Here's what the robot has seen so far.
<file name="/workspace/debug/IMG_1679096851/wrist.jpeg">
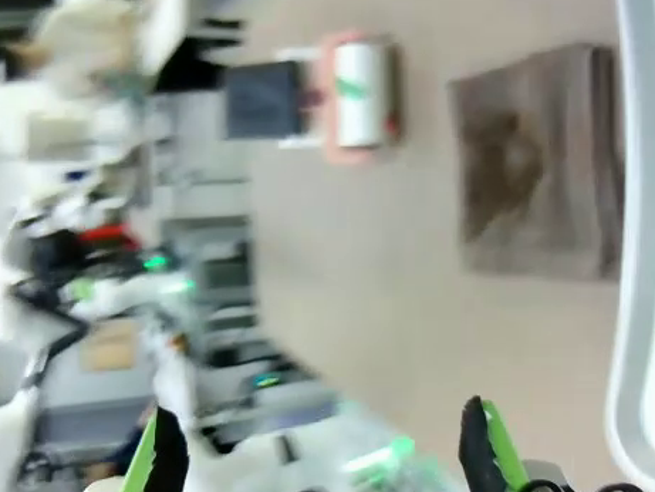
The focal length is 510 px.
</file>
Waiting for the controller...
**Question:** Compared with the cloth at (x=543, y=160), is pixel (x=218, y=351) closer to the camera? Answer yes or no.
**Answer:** No.

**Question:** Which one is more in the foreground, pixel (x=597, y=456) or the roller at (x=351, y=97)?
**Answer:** Pixel (x=597, y=456).

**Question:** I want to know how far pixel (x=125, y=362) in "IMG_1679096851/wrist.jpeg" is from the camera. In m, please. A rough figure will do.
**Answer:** 2.97 m.

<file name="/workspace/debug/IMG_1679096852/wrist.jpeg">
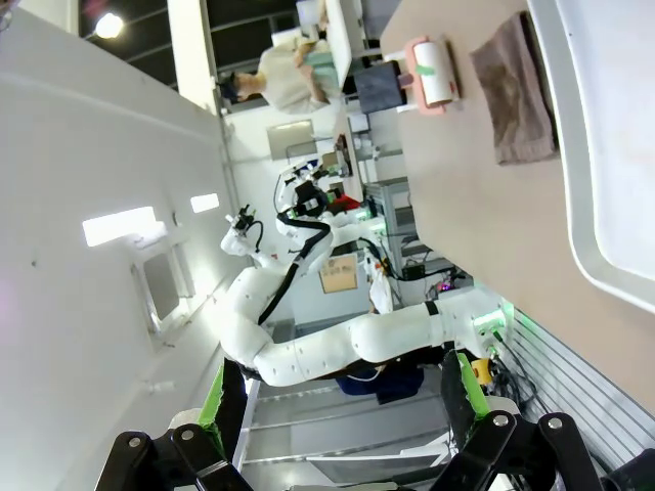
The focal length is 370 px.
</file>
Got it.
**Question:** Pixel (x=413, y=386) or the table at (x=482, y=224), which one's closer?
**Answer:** The table at (x=482, y=224).

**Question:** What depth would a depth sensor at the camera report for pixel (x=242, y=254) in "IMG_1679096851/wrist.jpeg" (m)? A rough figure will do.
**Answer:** 2.63 m.

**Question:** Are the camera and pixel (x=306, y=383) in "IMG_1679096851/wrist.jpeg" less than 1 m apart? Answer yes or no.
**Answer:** No.

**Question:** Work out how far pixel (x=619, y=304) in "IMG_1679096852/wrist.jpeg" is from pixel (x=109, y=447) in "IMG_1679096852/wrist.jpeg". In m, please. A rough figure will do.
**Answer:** 2.39 m.

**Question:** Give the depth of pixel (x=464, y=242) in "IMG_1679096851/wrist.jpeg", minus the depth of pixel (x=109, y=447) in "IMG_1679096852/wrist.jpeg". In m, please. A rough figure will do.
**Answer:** -1.26 m.

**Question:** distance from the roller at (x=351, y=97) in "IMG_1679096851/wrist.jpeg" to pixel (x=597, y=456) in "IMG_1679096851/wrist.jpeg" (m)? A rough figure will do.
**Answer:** 0.39 m.

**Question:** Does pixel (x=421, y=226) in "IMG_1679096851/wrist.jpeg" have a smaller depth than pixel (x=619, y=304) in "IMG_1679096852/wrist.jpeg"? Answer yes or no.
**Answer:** No.

